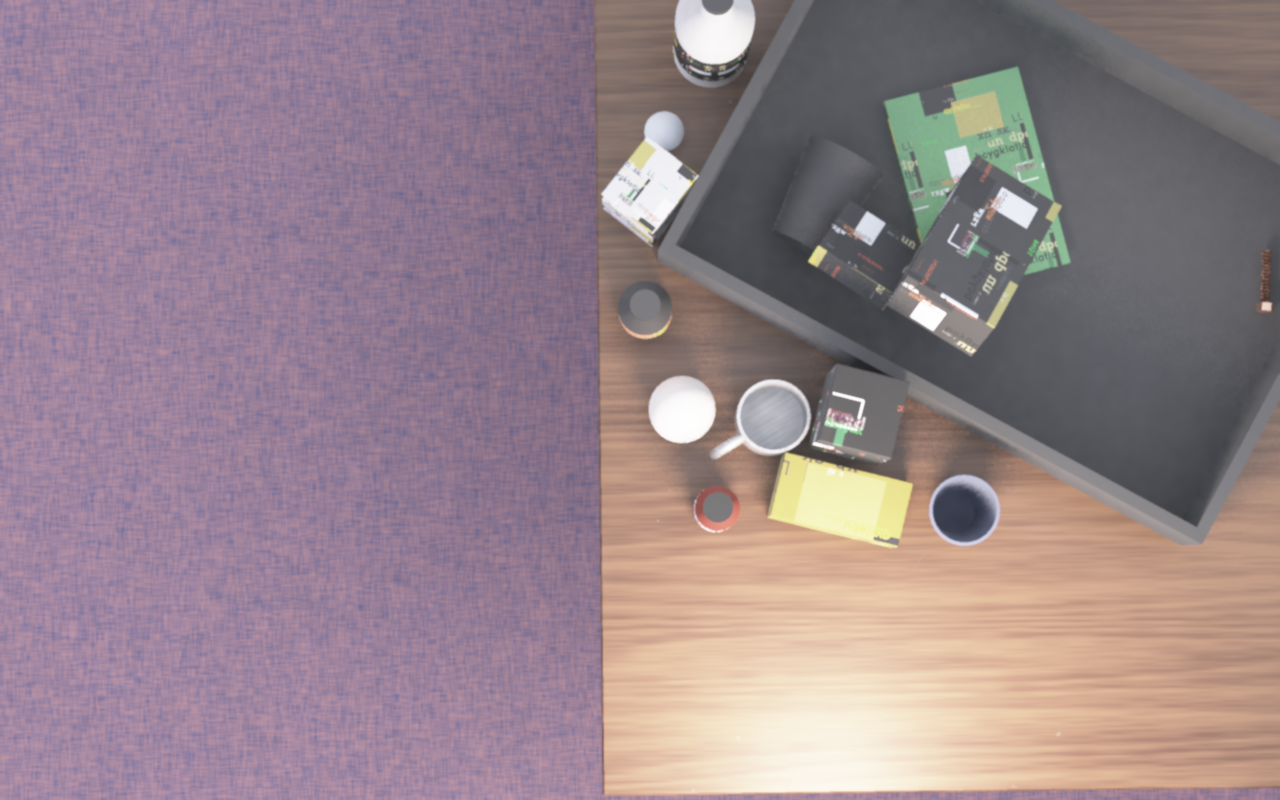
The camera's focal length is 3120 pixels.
Query: What's the straight distance from the bottle at (716, 508) over to the ball at (682, 409)?
Result: 0.11 meters
Query: Estimate the distance between the camera and the mug at (769, 420).
Result: 3.15 meters
Query: From this vantage point, how far off is the box at (840, 500)?
Result: 3.07 meters
Query: So how far away from us is the bottle at (716, 508) in this picture?
Result: 3.04 meters
